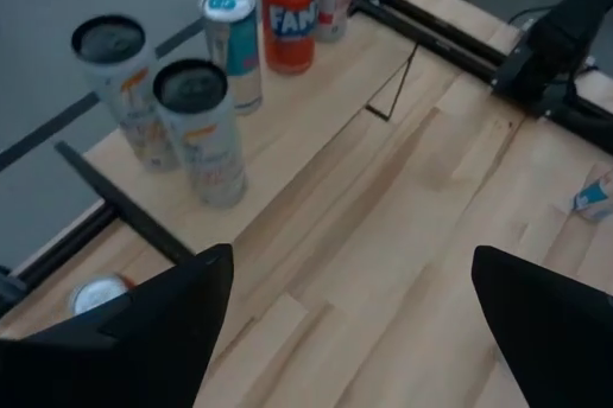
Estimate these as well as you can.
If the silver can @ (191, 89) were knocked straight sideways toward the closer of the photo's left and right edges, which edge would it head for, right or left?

left

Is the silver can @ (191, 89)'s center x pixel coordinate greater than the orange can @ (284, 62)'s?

no

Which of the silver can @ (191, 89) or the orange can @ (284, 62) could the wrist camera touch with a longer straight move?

the orange can

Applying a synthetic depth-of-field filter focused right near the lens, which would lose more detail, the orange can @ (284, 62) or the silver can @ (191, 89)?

the orange can

